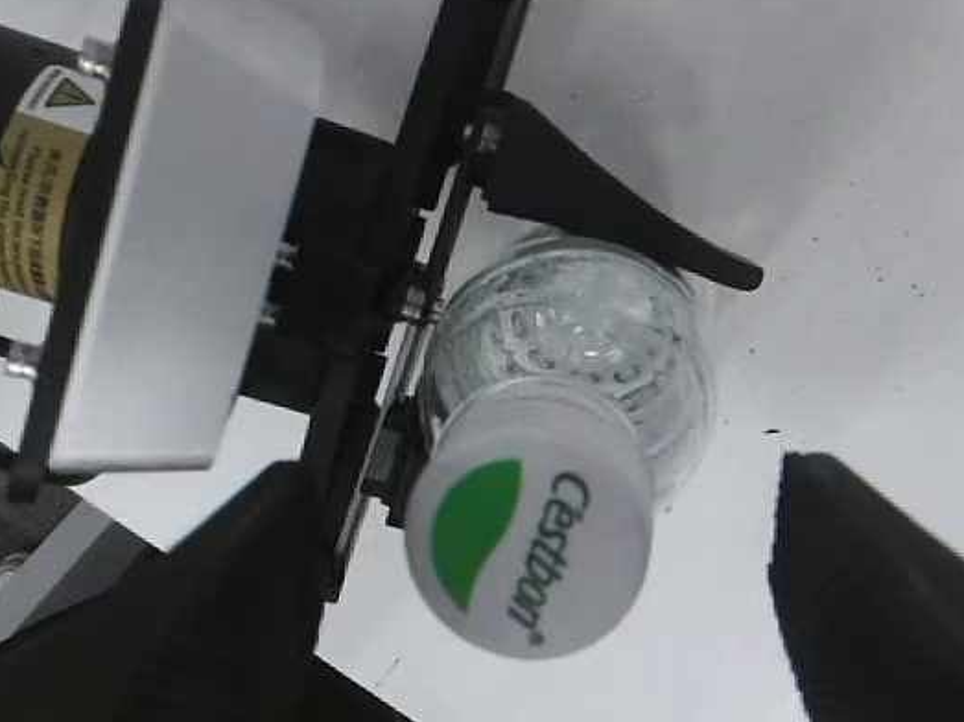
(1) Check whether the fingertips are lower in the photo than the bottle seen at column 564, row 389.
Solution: Yes.
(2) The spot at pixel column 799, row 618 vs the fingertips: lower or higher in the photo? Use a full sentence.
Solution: The spot at pixel column 799, row 618 is lower in the photo.
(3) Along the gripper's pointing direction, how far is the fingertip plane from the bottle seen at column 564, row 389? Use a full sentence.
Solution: In the pointing direction, the distance still to close between the jaws and the bottle seen at column 564, row 389 is 8 millimeters.
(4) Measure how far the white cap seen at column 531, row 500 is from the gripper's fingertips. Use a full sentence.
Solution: The straight-line distance between the gripper tips and the white cap seen at column 531, row 500 is 15 millimeters.
